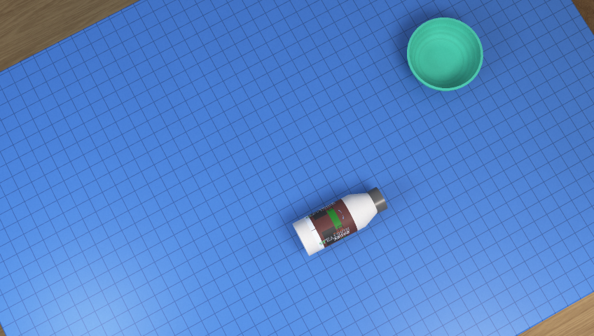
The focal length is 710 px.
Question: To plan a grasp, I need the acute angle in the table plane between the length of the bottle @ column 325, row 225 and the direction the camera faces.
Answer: 65°

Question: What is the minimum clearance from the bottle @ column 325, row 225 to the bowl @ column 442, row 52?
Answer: 140 mm

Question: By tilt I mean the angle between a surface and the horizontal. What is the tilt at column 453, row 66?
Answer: 0°

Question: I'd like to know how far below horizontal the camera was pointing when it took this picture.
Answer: 81°

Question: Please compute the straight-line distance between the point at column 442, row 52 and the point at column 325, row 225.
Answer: 273 mm

